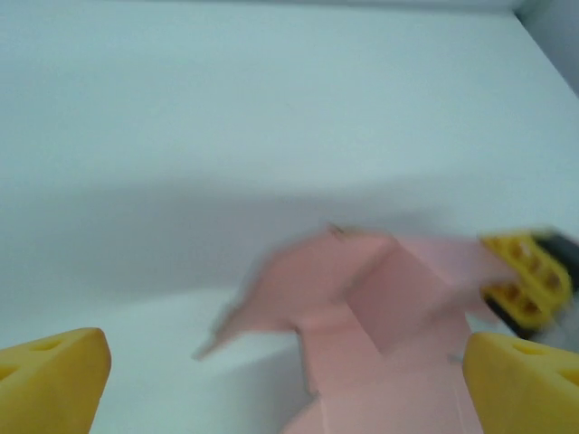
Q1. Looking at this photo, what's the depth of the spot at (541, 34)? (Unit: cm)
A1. ~67.5 centimetres

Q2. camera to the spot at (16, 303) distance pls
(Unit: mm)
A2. ~251 millimetres

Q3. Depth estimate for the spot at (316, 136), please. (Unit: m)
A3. ~0.396 metres

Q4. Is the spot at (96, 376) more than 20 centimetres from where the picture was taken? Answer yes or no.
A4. no

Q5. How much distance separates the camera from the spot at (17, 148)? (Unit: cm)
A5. ~29.8 centimetres

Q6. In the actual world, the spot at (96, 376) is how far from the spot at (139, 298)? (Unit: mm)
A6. ~199 millimetres

